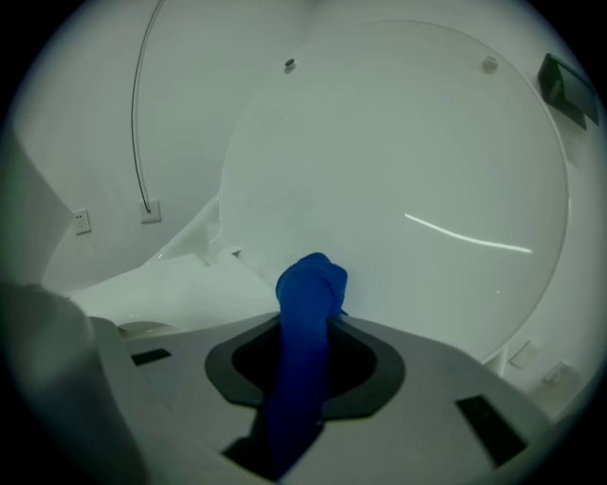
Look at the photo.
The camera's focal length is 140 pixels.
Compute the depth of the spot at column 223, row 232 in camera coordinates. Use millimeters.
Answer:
approximately 200 millimeters
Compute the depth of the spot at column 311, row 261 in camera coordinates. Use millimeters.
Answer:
approximately 103 millimeters
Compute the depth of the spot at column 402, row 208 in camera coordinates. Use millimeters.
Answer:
approximately 97 millimeters
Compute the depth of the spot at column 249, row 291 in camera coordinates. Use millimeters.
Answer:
approximately 142 millimeters
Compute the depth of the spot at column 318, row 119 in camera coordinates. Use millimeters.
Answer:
approximately 123 millimeters
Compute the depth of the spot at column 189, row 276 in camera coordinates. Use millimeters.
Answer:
approximately 147 millimeters
